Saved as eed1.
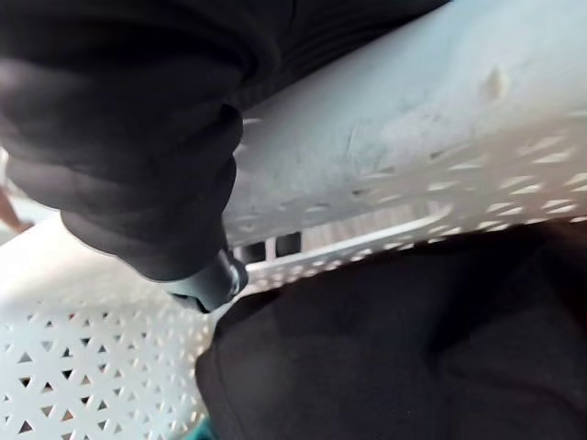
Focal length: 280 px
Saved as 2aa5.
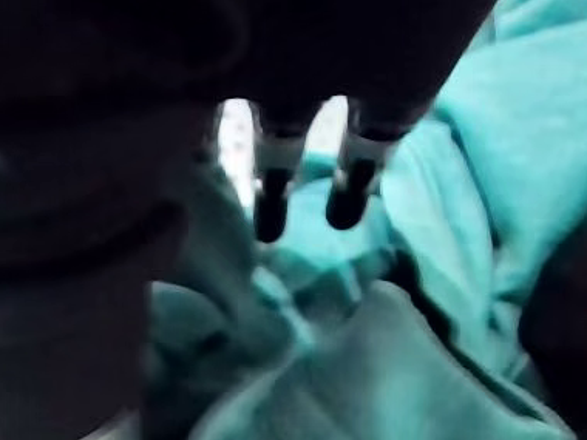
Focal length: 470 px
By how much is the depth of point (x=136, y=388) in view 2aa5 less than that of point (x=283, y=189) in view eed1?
2.2cm
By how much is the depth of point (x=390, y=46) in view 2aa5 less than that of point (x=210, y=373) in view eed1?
11.5cm
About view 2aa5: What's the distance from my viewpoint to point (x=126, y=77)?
about 5.1cm
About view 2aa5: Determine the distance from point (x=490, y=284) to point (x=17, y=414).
about 15.1cm
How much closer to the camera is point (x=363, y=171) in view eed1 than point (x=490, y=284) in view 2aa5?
8.3cm
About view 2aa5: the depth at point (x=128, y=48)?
about 5.0cm
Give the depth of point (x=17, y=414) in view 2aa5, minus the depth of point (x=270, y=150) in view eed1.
-2.4cm
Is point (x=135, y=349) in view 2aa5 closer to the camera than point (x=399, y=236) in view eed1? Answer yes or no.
yes
